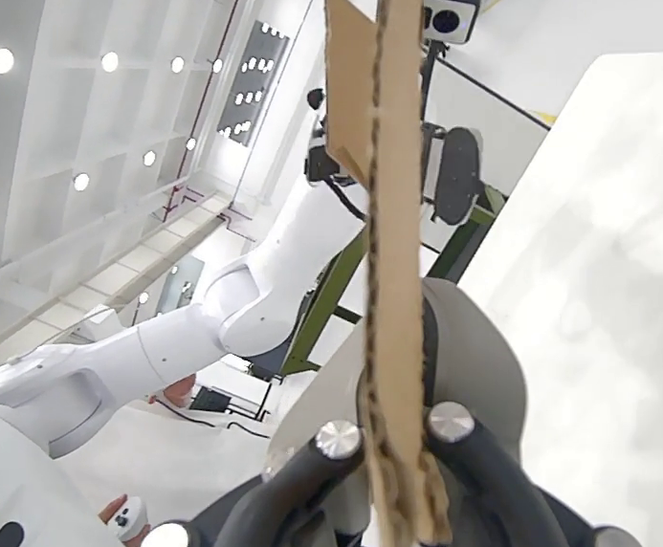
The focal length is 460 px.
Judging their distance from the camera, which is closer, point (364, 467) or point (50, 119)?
point (364, 467)

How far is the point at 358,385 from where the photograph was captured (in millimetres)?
98

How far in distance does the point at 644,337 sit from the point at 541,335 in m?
0.142

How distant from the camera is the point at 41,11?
444.9cm

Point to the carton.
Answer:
[395, 227]

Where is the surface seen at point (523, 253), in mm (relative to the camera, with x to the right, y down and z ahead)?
(247, -30, 563)

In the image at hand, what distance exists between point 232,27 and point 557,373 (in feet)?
23.945

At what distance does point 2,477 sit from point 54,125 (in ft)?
18.570

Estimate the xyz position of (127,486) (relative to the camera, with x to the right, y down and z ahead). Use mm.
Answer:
(-388, 401, 894)

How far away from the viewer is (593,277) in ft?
1.307

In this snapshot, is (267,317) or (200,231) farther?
(200,231)

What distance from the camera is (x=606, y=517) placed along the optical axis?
0.273 meters

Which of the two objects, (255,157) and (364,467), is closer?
(364,467)

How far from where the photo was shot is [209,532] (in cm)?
7.5

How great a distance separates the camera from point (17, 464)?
45.4cm

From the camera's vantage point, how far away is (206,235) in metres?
6.823

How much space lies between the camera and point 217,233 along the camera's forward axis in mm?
6810

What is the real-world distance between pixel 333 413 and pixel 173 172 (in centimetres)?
765.2
